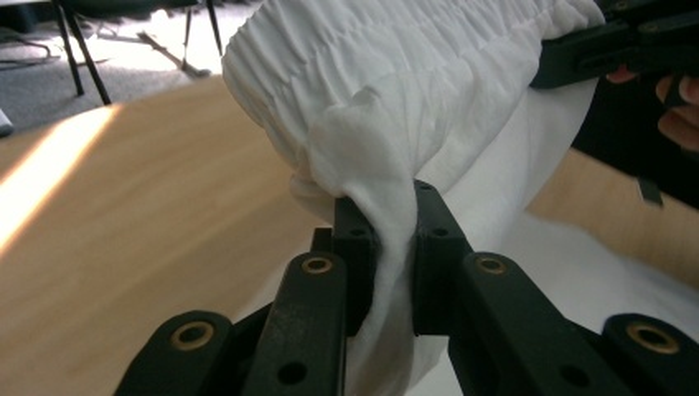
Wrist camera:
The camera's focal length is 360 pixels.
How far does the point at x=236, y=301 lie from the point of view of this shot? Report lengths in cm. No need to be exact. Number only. 25
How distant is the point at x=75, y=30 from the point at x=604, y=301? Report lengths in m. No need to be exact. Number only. 1.37
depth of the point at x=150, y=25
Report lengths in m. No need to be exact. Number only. 1.91
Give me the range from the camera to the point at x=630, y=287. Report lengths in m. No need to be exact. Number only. 0.31
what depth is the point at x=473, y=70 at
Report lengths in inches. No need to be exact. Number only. 5
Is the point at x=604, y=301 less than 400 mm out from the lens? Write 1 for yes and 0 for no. 1
